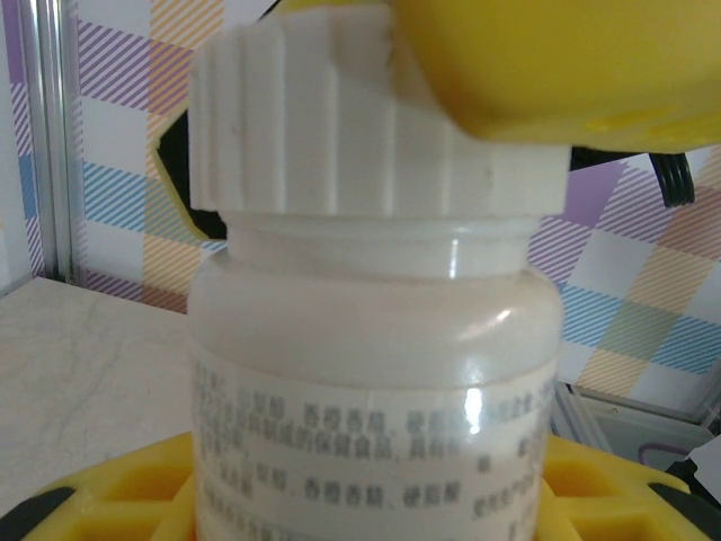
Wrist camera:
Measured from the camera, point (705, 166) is 537 millimeters away.
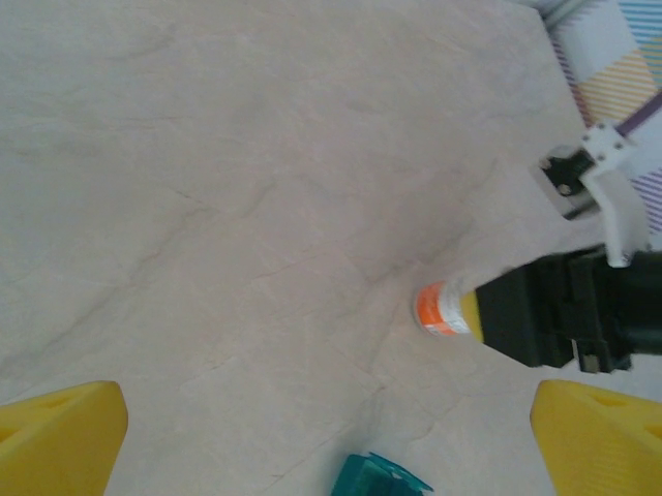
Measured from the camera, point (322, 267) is 310 millimeters away.
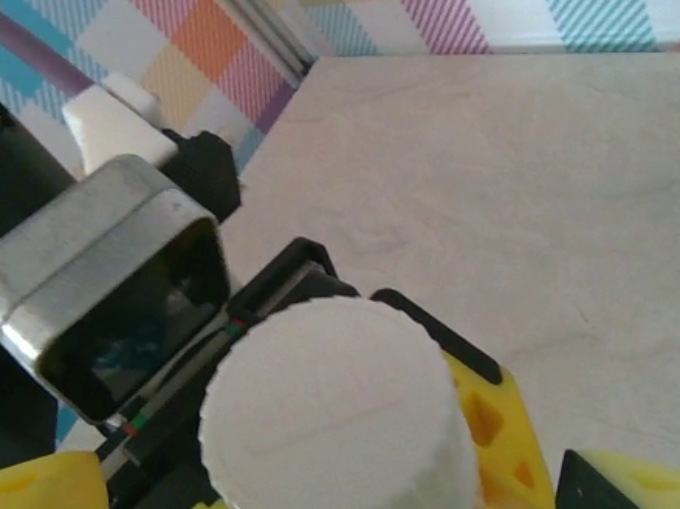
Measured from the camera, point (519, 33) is 624 millimeters away.
